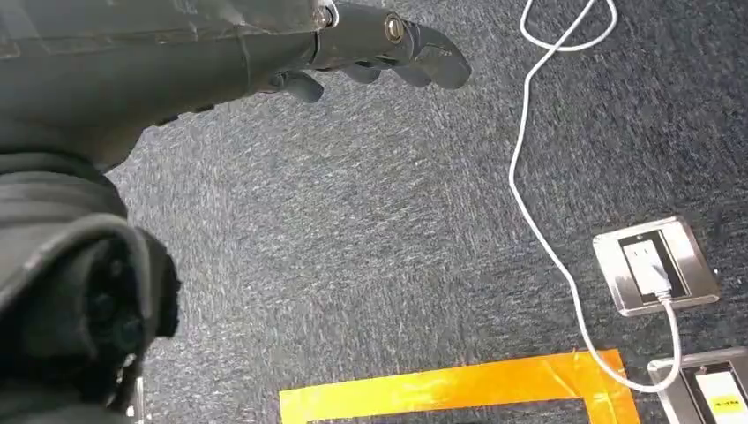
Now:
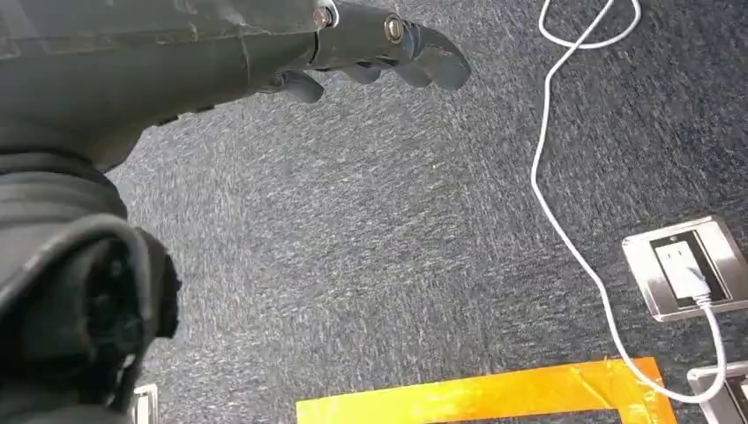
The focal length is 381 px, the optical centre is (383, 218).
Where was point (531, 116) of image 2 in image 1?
[510, 115]
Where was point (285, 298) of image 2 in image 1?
[269, 290]
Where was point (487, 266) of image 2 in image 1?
[465, 261]
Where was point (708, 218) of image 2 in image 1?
[673, 218]
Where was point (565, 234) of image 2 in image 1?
[540, 231]
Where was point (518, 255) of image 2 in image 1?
[494, 251]
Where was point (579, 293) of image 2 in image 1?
[551, 289]
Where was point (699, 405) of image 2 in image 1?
[657, 394]
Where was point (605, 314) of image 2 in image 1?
[575, 309]
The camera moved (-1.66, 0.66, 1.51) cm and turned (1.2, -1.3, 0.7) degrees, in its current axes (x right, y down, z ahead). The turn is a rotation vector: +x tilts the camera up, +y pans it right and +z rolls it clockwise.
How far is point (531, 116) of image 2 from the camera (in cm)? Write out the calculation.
Same point in image 1: (510, 115)
Lens distortion: small
Corrected for the turn = (510, 115) rotated by (-1.2, 1.3, -0.7) degrees = (518, 121)
Shift in x = 518 - 531 = -13 px
Pixels from centre = 518 - 383 = 135 px
Depth = (focal length * move right - pixels from centre * move ahead) / shift = (381 * (-1.66) - 135 * 1.51) / (-13) = (-632.46 - 203.85) / (-13) = -836.31 / (-13) = 64.3 cm
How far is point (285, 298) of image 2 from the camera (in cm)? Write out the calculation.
Same point in image 1: (269, 290)
Lens distortion: small
Corrected for the turn = (269, 290) rotated by (-1.2, 1.3, -0.7) degrees = (279, 299)
Shift in x = 279 - 285 = -6 px, too small to triangulate
Depth: about 86.2 cm
